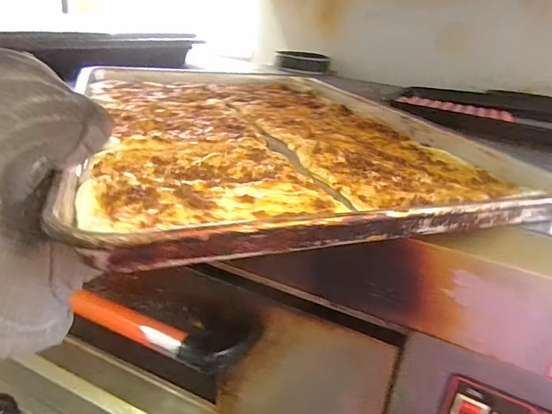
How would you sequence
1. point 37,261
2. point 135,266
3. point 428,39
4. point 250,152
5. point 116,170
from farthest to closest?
point 428,39, point 250,152, point 116,170, point 37,261, point 135,266

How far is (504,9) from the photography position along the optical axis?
104.4 centimetres

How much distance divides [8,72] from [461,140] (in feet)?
1.41

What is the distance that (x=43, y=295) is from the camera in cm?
27.5

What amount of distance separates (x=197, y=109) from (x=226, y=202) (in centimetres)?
29.3

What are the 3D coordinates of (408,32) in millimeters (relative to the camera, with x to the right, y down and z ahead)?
(370, -488, 1165)

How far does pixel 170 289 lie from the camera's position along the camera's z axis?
538 mm

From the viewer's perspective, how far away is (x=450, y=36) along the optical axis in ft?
3.70

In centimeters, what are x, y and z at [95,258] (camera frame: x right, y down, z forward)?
(-9.5, 2.7, 22.9)

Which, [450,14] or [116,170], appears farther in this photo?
[450,14]

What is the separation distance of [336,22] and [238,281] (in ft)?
3.20

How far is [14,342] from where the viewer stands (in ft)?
0.88

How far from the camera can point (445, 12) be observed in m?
1.11

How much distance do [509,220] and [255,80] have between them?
0.58 m

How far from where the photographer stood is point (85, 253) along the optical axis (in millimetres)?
225

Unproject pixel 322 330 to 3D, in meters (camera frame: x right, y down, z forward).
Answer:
(0.053, 0.138, 0.474)

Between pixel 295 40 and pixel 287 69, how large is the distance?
0.590 feet

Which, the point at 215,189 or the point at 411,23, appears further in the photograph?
the point at 411,23

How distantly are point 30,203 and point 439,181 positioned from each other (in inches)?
12.56

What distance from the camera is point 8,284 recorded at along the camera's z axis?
0.26 m

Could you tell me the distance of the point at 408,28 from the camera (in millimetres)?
1160

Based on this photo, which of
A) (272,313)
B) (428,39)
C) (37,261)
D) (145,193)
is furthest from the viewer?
(428,39)

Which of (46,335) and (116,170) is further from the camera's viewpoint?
(116,170)
